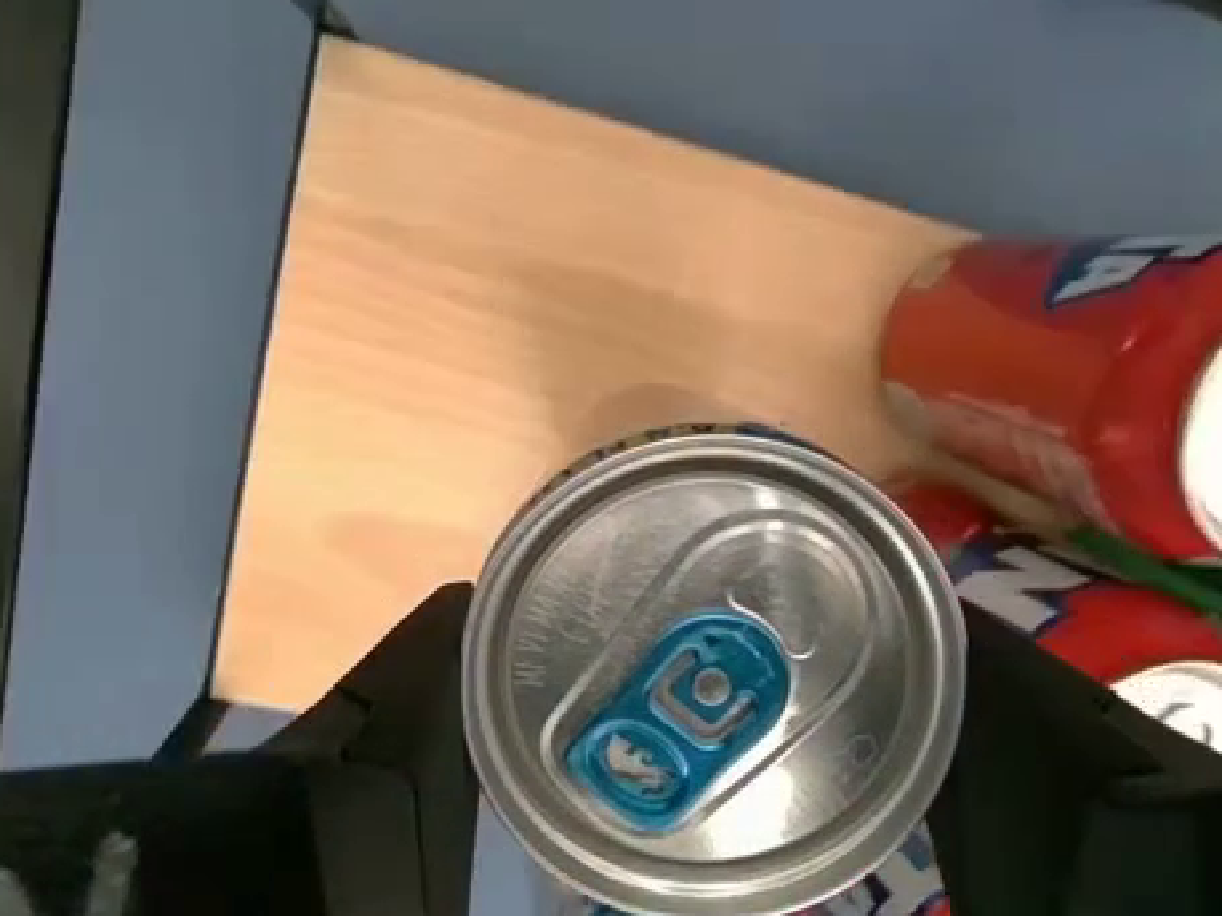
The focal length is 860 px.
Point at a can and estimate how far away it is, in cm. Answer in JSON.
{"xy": [1186, 382], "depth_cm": 15.0}
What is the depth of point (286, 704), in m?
0.264
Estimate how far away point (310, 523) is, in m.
0.251
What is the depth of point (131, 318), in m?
0.268
